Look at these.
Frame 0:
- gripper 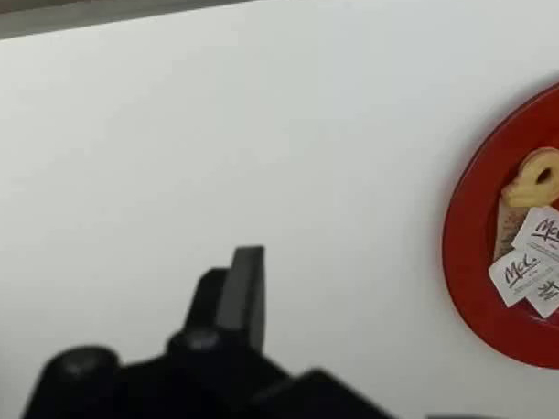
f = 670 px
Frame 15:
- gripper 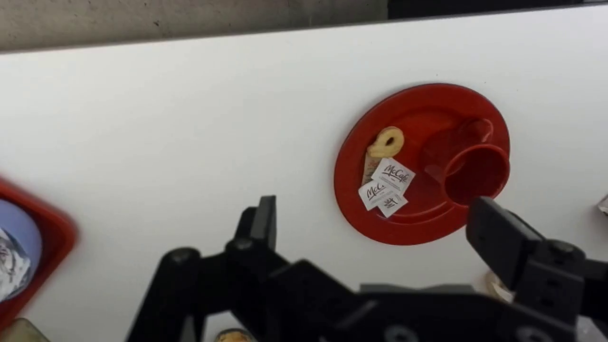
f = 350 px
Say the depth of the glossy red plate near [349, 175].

50cm

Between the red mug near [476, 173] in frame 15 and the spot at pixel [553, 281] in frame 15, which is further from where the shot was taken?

the red mug near [476, 173] in frame 15

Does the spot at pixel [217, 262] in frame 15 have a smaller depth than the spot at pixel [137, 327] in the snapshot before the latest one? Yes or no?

yes

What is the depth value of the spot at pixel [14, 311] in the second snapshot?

54cm

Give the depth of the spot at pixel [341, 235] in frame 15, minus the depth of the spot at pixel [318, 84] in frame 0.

10cm

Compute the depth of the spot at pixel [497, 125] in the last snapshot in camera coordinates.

49cm

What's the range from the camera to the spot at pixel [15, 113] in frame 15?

43cm

